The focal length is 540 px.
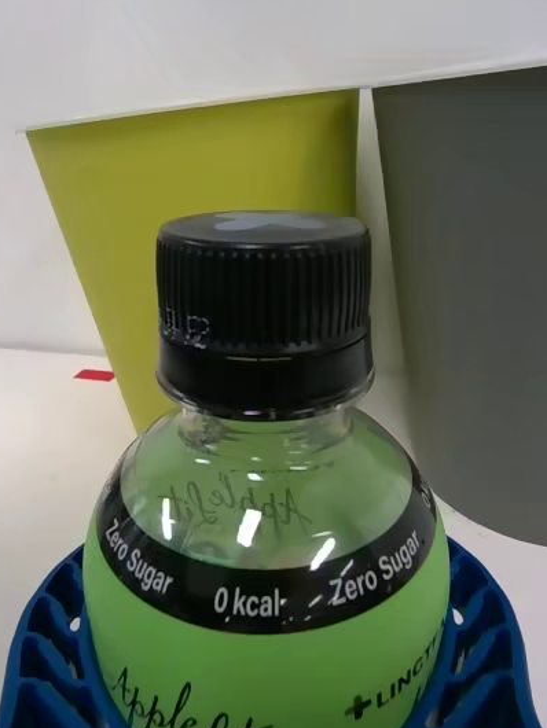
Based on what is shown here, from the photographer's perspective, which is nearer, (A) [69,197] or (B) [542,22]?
(A) [69,197]

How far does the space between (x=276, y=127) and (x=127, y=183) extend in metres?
0.074

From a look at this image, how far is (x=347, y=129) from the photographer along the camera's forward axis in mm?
279

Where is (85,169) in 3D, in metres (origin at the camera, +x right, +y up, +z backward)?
(-0.090, 0.093, -0.254)

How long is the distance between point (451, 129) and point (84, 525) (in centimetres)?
29.8

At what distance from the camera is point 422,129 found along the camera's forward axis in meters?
0.217

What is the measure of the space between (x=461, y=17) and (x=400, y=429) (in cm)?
26.9

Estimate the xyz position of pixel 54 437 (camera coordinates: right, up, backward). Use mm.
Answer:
(-179, -60, -438)

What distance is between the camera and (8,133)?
0.485 metres

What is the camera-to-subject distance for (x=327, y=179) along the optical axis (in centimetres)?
27.8

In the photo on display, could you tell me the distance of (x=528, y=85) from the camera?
179 mm

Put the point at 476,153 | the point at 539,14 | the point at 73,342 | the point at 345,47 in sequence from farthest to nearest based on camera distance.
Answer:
the point at 73,342, the point at 345,47, the point at 539,14, the point at 476,153

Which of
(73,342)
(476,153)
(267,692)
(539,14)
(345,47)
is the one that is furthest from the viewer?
(73,342)

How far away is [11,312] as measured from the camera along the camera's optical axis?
597 mm

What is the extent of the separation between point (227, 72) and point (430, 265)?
0.779ft

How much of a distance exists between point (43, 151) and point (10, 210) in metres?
0.305

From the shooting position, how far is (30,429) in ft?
1.488

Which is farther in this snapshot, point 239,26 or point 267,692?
point 239,26

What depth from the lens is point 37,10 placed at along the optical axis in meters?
0.418

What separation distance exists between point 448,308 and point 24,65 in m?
0.420

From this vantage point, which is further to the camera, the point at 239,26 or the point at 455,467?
the point at 239,26

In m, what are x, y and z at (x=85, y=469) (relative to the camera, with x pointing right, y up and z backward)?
(-0.137, -0.077, -0.392)

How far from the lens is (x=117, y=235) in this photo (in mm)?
269
